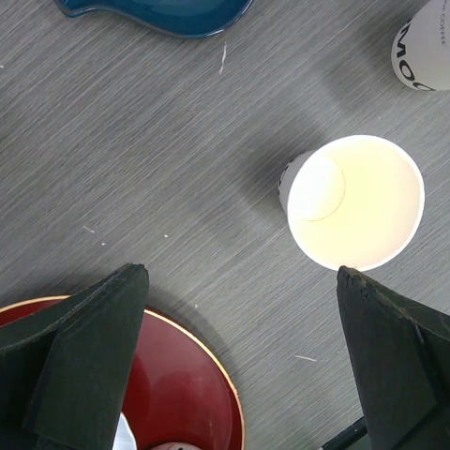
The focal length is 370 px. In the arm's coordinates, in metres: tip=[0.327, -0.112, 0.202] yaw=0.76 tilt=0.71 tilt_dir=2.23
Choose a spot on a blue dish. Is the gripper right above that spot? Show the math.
Blue dish: pixel (188, 19)
Where the gripper would land: (225, 210)
Gap right in the picture ≈ -0.026 m
Gap up in the picture ≈ 0.151 m
Picture right, in the arm's axes = (cos(yaw), sin(yaw)) = (cos(0.76), sin(0.76)) = (0.725, 0.689)
Picture up, in the arm's axes = (-sin(yaw), cos(yaw)) = (-0.689, 0.725)
Move = gap right · picture right + gap up · picture up = -0.026 · (0.725, 0.689) + 0.151 · (-0.689, 0.725) = (-0.123, 0.092) m
Target = tip + move = (0.327, -0.112) + (-0.123, 0.092) = (0.204, -0.020) m
Distance to move = √((-0.123)² + 0.092²) = 0.154 m
Lined up (within 0.02 m)? 0.154 ≥ 0.02, so no
